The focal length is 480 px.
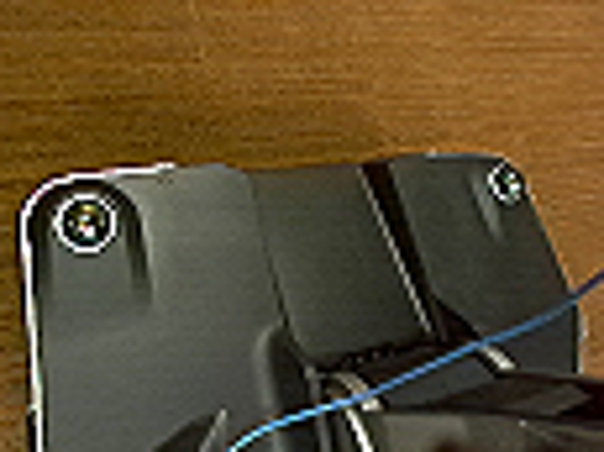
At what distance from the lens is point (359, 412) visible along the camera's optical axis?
1.257 feet

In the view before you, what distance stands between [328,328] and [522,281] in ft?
0.93

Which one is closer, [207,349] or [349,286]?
[207,349]

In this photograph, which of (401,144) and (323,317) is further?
(401,144)

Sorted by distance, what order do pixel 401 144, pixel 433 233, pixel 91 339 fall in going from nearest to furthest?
1. pixel 91 339
2. pixel 433 233
3. pixel 401 144

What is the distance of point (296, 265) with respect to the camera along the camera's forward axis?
54.8 cm

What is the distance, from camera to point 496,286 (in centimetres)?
60.6

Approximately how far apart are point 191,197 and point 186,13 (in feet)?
1.59

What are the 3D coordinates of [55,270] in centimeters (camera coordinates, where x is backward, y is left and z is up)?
(-42.2, 22.1, -4.0)

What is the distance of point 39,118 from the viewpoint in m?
0.64

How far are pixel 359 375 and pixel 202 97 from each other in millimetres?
468

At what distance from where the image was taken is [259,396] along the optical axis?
440mm

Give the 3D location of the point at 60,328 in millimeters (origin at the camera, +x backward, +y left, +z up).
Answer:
(-411, 211, -89)

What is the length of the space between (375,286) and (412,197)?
0.12m

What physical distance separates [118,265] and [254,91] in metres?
0.37

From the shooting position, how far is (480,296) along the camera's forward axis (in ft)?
1.93

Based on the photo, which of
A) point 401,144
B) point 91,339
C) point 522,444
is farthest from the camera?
point 401,144

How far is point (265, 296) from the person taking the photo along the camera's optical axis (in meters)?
0.48

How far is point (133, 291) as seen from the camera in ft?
1.45

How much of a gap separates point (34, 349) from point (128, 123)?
32.4 centimetres

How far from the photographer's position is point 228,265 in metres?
0.48

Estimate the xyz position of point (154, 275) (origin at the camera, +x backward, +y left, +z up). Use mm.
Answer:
(-454, 141, -48)

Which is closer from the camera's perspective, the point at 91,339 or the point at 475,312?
the point at 91,339
